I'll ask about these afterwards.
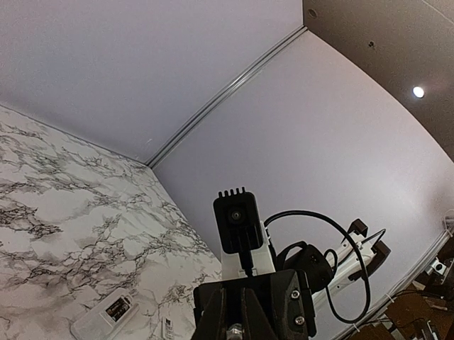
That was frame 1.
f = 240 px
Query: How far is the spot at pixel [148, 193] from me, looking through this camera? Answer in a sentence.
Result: That's 75cm.
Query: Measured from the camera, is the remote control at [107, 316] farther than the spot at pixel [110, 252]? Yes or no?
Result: No
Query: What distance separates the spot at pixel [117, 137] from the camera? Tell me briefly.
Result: 75cm or so.
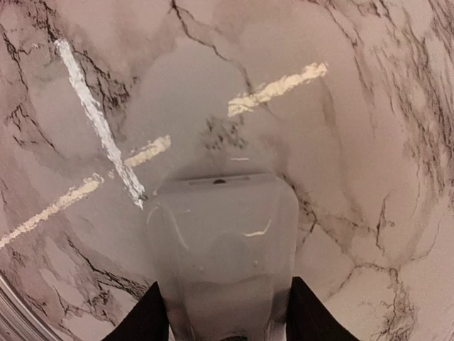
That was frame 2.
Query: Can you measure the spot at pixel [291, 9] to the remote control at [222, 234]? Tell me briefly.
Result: About 8cm.
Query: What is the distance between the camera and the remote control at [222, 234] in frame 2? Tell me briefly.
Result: Roughly 7cm from the viewpoint.
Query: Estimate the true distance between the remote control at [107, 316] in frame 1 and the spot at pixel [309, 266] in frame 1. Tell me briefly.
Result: Somewhere around 28cm.
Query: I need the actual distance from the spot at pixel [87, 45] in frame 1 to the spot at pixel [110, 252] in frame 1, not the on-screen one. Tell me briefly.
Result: Somewhere around 47cm.
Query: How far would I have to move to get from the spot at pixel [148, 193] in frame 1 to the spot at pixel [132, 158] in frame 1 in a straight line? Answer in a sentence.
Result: I'd say 20cm.
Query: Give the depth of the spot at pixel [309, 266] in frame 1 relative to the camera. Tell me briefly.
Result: 25cm or so.
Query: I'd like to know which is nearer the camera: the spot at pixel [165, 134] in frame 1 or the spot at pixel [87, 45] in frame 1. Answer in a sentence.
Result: The spot at pixel [87, 45] in frame 1 is closest.
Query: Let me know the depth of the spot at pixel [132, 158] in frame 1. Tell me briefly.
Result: Estimated at 87cm.
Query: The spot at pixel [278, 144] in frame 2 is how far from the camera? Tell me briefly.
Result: Close to 9cm.
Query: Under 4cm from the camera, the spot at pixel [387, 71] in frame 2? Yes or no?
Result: No
